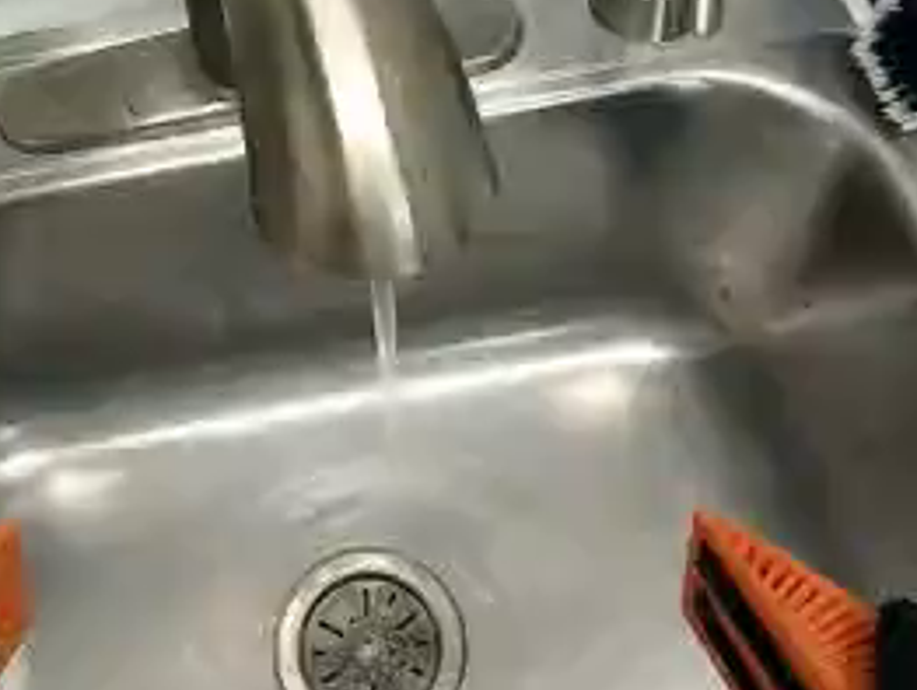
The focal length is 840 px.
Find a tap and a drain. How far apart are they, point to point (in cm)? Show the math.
Tap: at (309, 1), depth ≈ 16.0 cm
Drain: at (372, 625), depth ≈ 50.6 cm
Gap across the image ≈ 23.8 cm
Depth gap = 50.6 − 16.0 = 34.6 cm
Distance = √(gap across the image² + depth gap²) = √(23.8² + 34.6²) = 42.0 cm
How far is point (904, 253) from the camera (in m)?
0.36
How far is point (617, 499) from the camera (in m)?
0.52
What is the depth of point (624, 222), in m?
0.47
